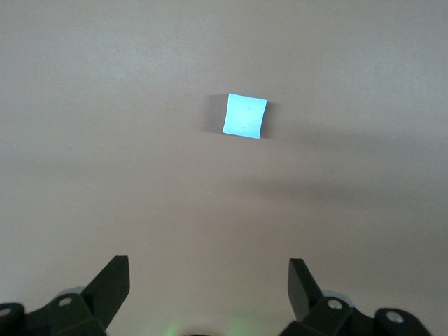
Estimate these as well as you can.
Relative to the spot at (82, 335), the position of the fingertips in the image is higher.
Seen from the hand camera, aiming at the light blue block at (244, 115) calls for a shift up.
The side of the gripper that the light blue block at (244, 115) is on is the right.
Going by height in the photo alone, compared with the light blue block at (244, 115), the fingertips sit lower.
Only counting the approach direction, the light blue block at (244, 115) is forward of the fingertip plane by 10.7 in.
